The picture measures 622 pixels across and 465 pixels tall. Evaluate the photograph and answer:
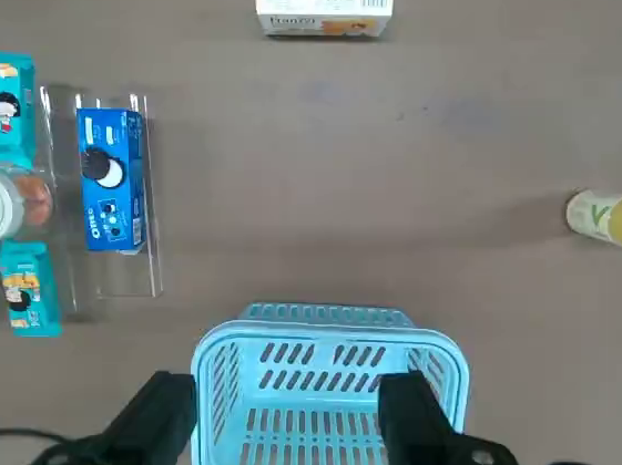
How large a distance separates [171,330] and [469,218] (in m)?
0.48

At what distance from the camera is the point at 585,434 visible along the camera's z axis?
0.70m

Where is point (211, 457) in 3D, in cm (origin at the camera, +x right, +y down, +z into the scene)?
(-12.3, 28.0, 52.2)

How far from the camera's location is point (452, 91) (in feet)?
1.96

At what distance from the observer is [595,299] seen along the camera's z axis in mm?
656

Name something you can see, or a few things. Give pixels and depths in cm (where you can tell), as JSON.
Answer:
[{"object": "clear acrylic stand", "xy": [143, 279]}, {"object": "blue cookie packet", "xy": [109, 181], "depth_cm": 53.5}]

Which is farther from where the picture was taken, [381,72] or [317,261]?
[317,261]

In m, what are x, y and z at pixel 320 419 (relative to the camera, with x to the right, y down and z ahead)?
(0.015, 0.287, 0.649)

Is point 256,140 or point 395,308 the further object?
point 395,308

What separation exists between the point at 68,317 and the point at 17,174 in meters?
0.26

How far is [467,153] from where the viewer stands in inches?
24.18

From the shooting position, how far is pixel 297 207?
24.73 inches

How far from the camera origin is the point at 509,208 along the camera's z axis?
629 millimetres

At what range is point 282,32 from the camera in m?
0.57

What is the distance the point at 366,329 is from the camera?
18.83 inches

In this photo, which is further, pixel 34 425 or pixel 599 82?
pixel 34 425

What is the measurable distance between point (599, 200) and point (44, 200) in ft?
2.30

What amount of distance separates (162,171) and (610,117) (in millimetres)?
644
